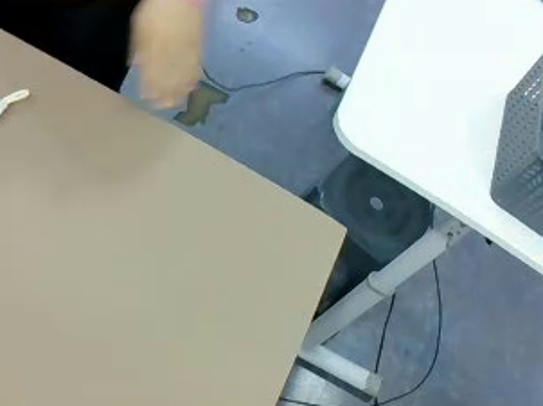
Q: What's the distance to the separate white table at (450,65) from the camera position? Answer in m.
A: 1.11 m.
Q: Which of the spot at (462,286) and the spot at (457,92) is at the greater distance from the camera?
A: The spot at (462,286).
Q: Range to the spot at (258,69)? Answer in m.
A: 2.17 m.
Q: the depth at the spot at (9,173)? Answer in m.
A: 0.70 m.
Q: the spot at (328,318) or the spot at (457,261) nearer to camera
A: The spot at (328,318).
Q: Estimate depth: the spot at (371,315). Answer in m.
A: 1.85 m.
